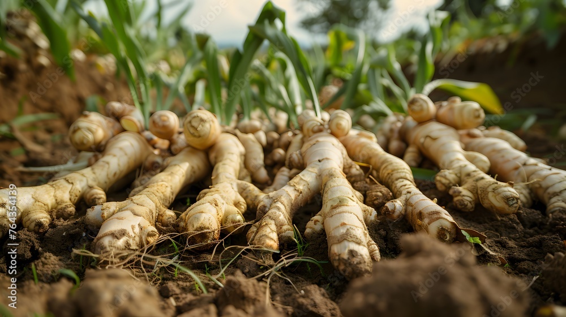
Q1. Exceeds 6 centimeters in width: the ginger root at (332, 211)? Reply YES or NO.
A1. YES

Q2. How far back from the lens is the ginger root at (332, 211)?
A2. 0.280 meters

